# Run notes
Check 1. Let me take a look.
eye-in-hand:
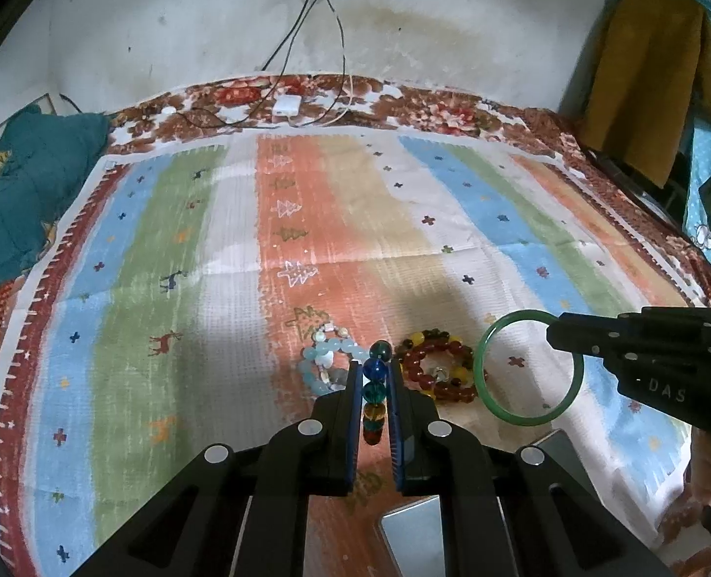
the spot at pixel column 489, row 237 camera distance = 406 mm.
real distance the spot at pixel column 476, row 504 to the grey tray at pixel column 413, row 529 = 102 mm.
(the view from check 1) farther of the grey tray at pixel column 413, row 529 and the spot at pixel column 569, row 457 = The spot at pixel column 569, row 457.
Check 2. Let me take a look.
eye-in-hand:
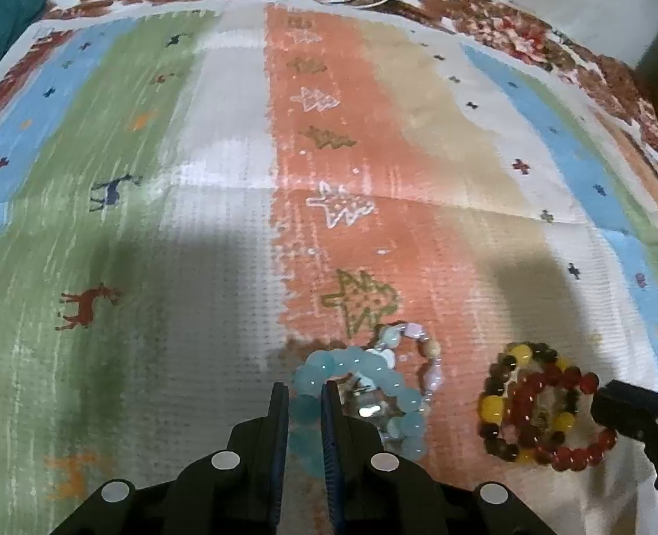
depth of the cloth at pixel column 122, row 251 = 168 mm.
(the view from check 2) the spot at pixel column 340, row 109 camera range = 285 mm.
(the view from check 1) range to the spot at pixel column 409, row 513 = 121 mm.
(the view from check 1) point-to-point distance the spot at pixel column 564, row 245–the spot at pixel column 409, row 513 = 504 mm.
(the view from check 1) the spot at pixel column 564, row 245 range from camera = 437 mm.
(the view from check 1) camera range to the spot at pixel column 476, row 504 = 47 mm.
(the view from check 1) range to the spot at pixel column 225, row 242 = 337 mm.
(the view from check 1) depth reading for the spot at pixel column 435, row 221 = 418 mm.
